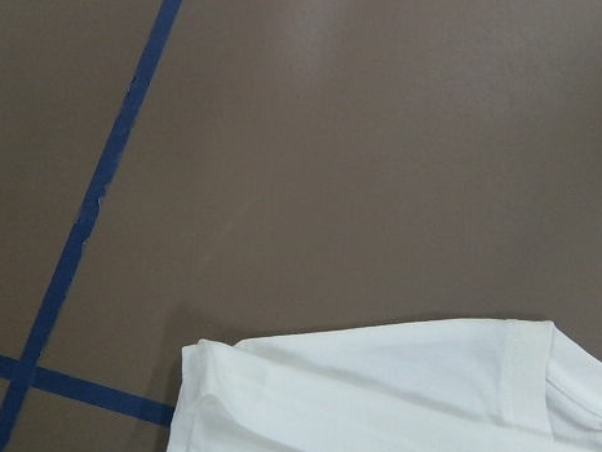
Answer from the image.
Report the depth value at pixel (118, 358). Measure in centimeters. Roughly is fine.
30 centimeters
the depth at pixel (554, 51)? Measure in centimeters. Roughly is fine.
38 centimeters
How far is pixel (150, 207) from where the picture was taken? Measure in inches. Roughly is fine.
12 inches
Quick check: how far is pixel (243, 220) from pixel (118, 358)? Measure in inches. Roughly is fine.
4 inches
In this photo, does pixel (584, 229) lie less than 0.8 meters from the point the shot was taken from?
yep
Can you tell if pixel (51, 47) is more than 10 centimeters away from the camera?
yep
